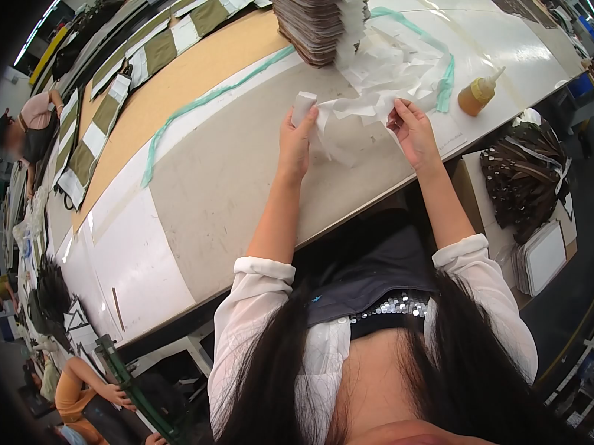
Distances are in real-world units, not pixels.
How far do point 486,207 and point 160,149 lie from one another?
813 mm

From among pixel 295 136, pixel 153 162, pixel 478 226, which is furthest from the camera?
pixel 153 162

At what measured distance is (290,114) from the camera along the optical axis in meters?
0.359

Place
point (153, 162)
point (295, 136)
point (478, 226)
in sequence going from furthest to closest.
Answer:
point (153, 162), point (478, 226), point (295, 136)

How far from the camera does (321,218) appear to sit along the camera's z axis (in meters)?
0.428

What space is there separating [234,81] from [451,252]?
59.4cm

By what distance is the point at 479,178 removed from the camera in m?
0.398

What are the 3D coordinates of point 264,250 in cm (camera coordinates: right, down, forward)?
(-5.4, 4.7, 37.9)

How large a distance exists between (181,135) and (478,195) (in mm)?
726

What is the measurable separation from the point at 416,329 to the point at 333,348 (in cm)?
9.9

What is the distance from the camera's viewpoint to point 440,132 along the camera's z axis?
0.396m

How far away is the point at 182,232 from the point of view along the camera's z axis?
1.547 ft

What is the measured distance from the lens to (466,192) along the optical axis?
0.428 m

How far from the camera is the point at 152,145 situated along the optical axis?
1.612 ft

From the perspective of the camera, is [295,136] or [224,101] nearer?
[295,136]

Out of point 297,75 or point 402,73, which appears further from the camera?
point 297,75

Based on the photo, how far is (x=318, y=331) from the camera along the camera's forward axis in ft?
0.847

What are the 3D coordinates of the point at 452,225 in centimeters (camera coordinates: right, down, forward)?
(26.3, 0.6, 32.2)

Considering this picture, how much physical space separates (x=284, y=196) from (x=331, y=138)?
164 mm

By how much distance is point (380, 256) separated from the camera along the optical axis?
57.3 cm

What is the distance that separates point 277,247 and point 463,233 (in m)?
0.328

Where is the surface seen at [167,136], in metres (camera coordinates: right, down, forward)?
(-0.342, -0.219, 0.496)

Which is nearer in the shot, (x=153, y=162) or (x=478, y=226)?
(x=478, y=226)
